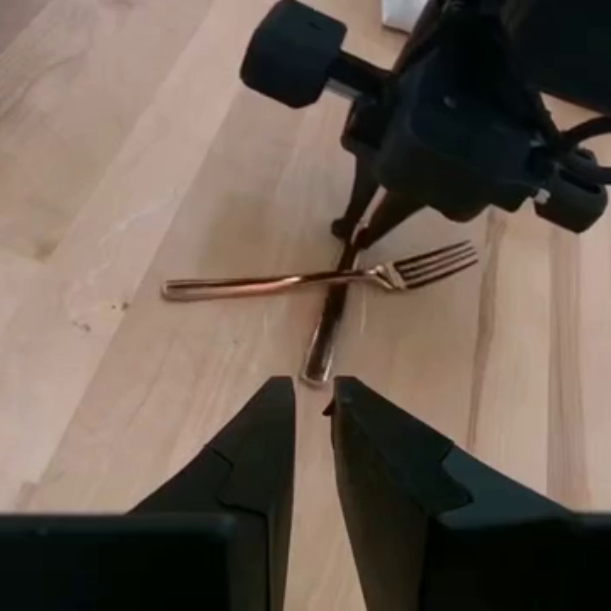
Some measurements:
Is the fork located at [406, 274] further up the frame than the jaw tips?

Yes.

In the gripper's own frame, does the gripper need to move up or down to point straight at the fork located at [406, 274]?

Down.

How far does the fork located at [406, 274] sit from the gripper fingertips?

9.4 in.

